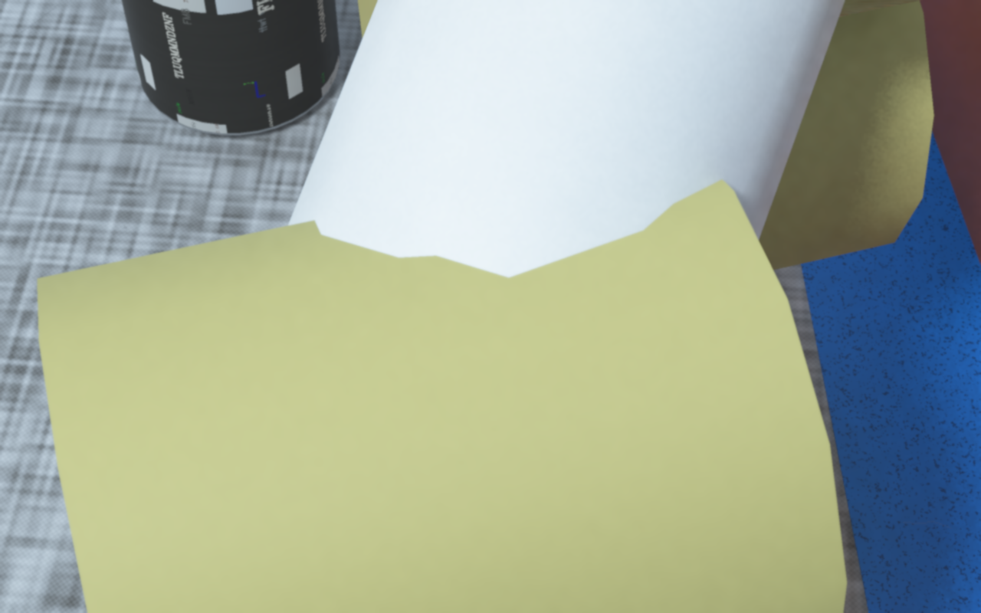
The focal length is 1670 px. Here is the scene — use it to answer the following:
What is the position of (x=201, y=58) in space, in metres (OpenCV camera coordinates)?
(-0.087, -0.075, 0.505)

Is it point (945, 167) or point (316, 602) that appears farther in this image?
point (945, 167)

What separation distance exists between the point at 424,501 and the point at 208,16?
0.314 meters

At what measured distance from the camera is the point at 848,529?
1.485 ft

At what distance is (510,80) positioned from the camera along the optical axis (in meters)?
0.225

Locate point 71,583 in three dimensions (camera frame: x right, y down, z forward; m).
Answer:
(-0.111, 0.073, 0.441)

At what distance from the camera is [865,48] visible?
312 mm

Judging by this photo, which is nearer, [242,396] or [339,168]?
[242,396]

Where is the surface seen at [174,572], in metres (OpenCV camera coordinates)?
(-0.038, 0.032, 0.200)

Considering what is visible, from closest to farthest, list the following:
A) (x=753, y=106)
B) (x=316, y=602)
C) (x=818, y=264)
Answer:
1. (x=316, y=602)
2. (x=753, y=106)
3. (x=818, y=264)

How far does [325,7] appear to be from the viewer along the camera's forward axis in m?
0.518

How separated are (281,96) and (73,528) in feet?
1.108

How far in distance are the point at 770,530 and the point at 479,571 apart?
0.126ft

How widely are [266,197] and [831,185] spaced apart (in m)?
0.241

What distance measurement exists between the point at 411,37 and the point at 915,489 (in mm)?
274

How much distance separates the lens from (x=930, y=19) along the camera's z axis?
20.99 inches

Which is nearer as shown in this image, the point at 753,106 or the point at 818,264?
the point at 753,106

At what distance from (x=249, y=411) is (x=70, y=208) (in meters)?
0.331

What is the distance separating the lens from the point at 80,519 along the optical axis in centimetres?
20.0

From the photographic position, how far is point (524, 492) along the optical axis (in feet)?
0.681

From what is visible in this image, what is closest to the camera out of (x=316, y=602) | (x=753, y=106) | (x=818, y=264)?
(x=316, y=602)

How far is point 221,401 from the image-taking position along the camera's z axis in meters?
0.207

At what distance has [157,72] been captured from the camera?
520 mm
